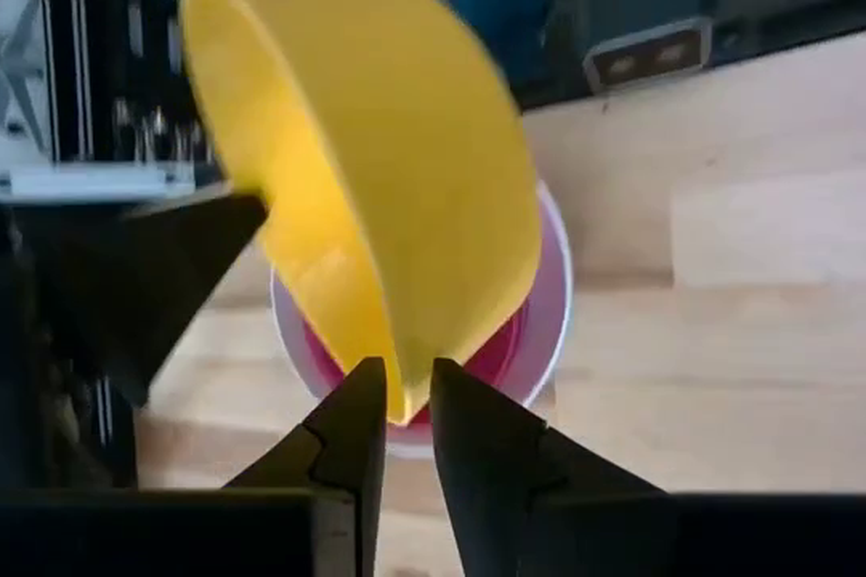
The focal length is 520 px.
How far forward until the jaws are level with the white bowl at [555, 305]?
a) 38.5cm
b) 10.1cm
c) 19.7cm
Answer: b) 10.1cm
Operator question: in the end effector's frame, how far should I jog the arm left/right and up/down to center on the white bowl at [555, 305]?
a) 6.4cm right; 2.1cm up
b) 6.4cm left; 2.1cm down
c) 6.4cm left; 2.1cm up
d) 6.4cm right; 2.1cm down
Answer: d) 6.4cm right; 2.1cm down
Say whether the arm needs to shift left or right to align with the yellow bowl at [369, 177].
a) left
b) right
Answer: a) left
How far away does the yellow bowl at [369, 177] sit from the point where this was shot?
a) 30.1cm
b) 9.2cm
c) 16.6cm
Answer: b) 9.2cm
